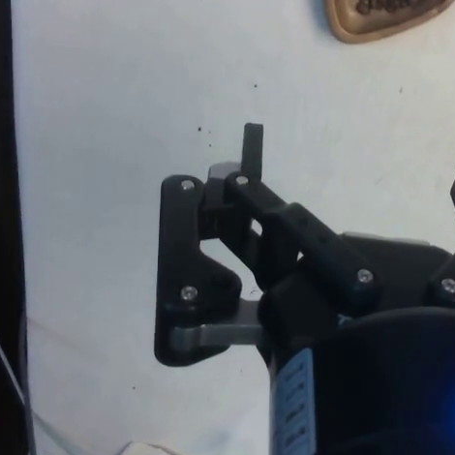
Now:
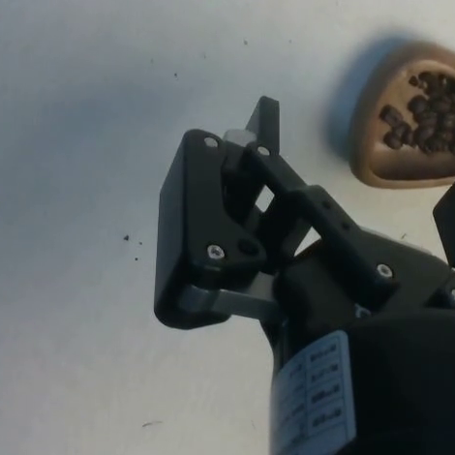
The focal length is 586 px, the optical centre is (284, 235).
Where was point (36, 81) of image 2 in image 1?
[118, 20]
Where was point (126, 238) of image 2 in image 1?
[198, 128]
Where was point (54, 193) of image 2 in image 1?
[145, 101]
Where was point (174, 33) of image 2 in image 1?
out of view
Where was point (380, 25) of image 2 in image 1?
out of view
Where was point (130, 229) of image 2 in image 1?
[199, 121]
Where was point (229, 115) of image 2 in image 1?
[243, 16]
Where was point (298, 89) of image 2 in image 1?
out of view
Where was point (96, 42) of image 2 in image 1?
out of view
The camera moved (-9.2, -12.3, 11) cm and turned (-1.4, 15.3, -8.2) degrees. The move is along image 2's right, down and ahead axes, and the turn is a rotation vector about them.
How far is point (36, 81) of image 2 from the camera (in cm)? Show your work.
Match in image 1: (118, 20)
Lens distortion: small
With the camera's turn undone = (118, 20) rotated by (1.4, -15.3, 8.2) degrees = (-32, -59)
Parallax in y = -59 - 81 = -140 px
Pixels from centre = -59 - 235 = -294 px
Depth = (focal length * move down - pixels from centre * move ahead) / parallax = (586 * (-12.3) - (-294) * 11) / (-140) = (-7207.8 - (-3234)) / (-140) = -3973.8 / (-140) = 28.4 cm
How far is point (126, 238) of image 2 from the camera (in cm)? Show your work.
Match in image 1: (198, 128)
Lens distortion: small
With the camera's turn undone = (198, 128) rotated by (1.4, -15.3, 8.2) degrees = (46, 80)
Parallax in y = 80 - 238 = -158 px
Pixels from centre = 80 - 235 = -155 px
Depth = (focal length * move down - pixels from centre * move ahead) / parallax = (586 * (-12.3) - (-155) * 11) / (-158) = (-7207.8 - (-1705)) / (-158) = -5502.8 / (-158) = 34.8 cm
